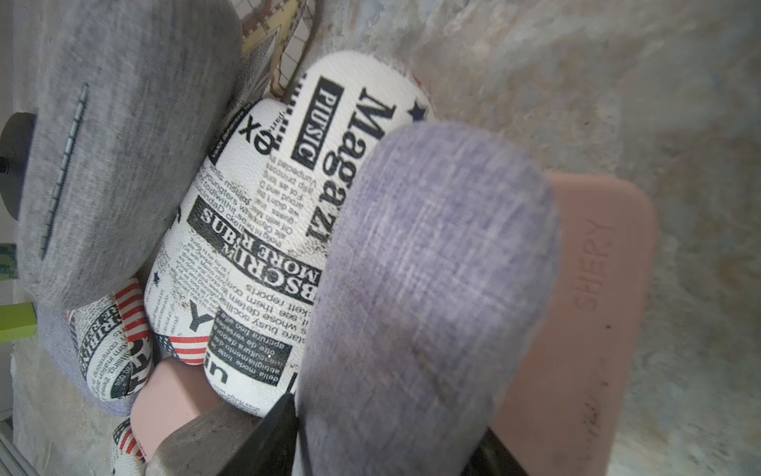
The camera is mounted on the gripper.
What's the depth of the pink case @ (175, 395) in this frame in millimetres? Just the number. 166
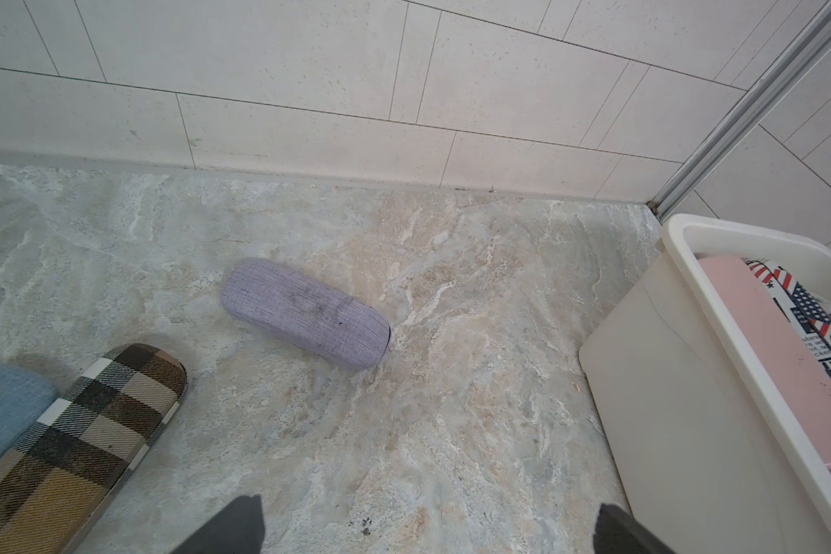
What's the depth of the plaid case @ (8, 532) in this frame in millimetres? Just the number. 201
